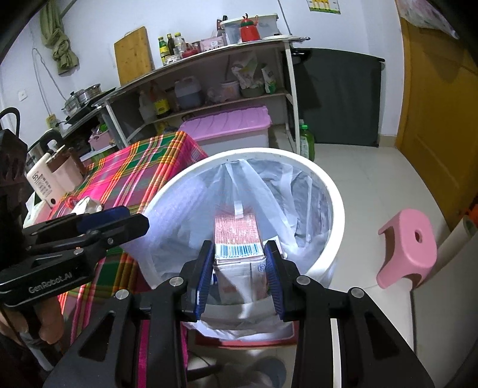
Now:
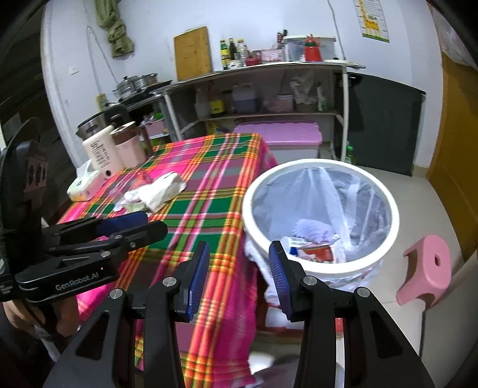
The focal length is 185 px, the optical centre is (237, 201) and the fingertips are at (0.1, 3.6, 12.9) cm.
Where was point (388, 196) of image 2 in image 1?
[329, 186]
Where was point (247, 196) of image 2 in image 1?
[146, 212]
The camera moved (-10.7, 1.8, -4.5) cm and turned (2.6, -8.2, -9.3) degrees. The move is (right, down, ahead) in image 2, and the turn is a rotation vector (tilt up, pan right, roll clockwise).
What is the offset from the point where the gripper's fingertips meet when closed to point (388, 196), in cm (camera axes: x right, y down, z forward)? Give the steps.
Same point in image 1: (329, 186)
Lens distortion: too large to triangulate
Estimated depth ≈ 21.9 cm
Right of the camera ≈ 23.9 cm
Down from the camera ≈ -0.7 cm
From the fingertips = (right, down, depth) − fingertips = (23.9, -0.7, 21.9) − (0.1, 3.6, 12.9) = (23.8, -4.3, 9.0) cm
Between the fingers? no
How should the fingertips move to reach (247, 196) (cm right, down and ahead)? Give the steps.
Same point in image 1: (146, 212)
Lens distortion: too large to triangulate
Estimated depth ≈ 28.7 cm
Right of the camera = (x − centre x) × depth ÷ focal length = (247 − 237) × 28.7 ÷ 185 = 1.6 cm
Down from the camera = (y − centre y) × depth ÷ focal length = (196 − 201) × 28.7 ÷ 185 = -0.8 cm
From the fingertips = (right, down, depth) − fingertips = (1.6, -0.8, 28.7) − (0.1, 3.6, 12.9) = (1.5, -4.4, 15.8) cm
Between the fingers? no
